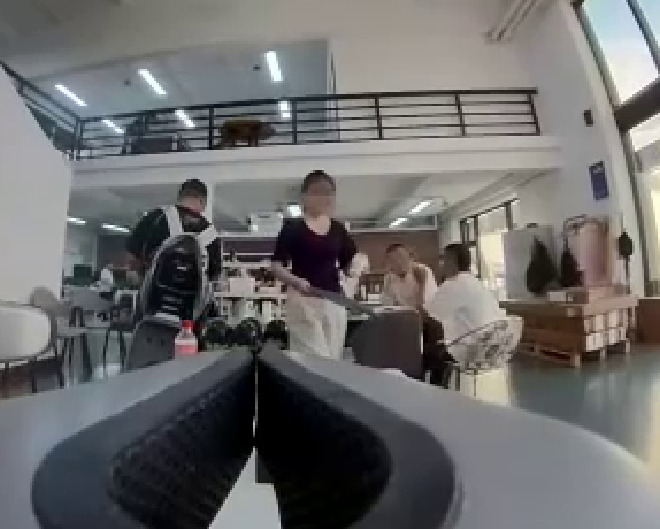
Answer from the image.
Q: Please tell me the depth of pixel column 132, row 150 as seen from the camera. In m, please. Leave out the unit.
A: 4.49
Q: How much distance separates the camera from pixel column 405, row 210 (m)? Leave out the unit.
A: 6.75
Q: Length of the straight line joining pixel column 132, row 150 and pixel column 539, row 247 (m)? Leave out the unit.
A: 6.14
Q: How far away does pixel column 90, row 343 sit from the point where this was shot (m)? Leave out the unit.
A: 3.15
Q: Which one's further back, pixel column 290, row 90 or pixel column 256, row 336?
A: pixel column 290, row 90
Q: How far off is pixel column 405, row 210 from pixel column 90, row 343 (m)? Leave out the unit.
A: 5.66
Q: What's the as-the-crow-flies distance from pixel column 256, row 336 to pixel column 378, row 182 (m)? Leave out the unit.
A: 2.70
